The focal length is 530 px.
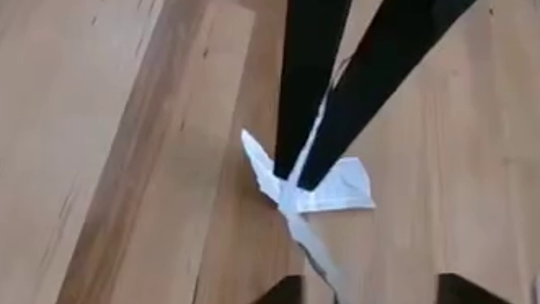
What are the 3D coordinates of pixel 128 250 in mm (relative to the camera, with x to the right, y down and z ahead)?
(-51, 36, 196)

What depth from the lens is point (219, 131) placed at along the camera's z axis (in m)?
0.241

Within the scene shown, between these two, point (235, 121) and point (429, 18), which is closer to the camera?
point (429, 18)

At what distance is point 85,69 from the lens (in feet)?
0.751

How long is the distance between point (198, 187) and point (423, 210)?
0.398ft

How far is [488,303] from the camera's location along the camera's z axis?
84 mm

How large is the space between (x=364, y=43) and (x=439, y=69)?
0.263m

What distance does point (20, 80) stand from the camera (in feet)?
0.702

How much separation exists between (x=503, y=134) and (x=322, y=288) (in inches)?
7.45

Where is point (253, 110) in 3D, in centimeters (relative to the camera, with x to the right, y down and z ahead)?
(-0.7, -1.9, 25.6)

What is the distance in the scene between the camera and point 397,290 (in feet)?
0.781

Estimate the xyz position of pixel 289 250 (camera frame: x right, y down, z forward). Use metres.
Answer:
(0.009, 0.042, 0.225)

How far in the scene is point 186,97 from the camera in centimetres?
24.3

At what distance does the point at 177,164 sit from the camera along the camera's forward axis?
224 millimetres

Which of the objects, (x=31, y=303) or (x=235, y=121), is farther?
(x=235, y=121)

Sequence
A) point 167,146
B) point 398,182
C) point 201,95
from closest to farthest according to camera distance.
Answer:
point 167,146, point 201,95, point 398,182

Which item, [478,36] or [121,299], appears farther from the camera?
[478,36]

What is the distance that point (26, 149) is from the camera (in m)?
0.201

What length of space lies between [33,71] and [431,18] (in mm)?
173

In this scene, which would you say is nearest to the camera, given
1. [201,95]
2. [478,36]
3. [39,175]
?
[39,175]

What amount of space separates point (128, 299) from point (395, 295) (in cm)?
11.9

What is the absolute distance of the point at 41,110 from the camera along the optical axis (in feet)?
0.693

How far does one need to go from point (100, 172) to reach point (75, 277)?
0.042m
